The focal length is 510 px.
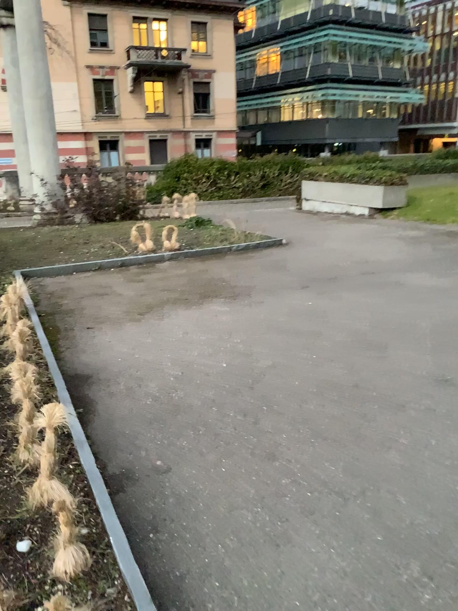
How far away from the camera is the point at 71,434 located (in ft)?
7.50

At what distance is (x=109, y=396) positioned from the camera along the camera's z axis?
305cm

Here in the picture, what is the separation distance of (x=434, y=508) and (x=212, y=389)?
1.44 m

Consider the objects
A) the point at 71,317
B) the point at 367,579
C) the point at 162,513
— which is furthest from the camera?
the point at 71,317

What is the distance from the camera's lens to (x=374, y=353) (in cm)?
351

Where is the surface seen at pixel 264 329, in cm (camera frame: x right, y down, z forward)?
(29, 24, 400)

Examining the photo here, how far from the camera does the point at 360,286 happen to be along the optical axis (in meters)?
4.96

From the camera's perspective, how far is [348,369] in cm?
329

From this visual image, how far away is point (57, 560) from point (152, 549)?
1.11 ft

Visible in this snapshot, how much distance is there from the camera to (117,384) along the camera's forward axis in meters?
3.20

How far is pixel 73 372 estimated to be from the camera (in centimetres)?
337

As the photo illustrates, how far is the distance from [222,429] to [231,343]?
115 centimetres

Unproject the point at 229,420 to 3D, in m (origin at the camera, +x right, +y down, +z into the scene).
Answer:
(0.01, 0.66, 2.76)

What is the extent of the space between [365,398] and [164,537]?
146cm

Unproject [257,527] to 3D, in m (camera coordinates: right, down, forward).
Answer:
(0.12, 0.90, 1.99)

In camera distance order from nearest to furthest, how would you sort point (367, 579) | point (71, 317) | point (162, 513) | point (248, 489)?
point (367, 579)
point (162, 513)
point (248, 489)
point (71, 317)

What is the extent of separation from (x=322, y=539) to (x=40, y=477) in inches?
45.5

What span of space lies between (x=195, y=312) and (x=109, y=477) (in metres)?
2.27

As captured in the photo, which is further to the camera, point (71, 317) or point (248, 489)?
point (71, 317)

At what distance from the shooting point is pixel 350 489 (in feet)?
7.16

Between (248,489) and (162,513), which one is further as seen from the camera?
(248,489)

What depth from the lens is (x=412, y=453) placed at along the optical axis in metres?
2.40
